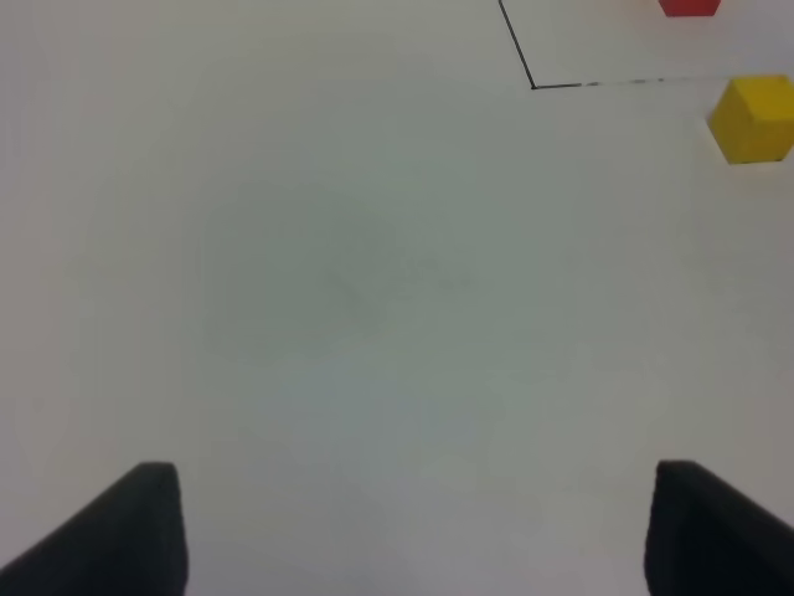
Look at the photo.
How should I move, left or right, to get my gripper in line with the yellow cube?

right

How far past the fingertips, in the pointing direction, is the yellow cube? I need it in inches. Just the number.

14.5

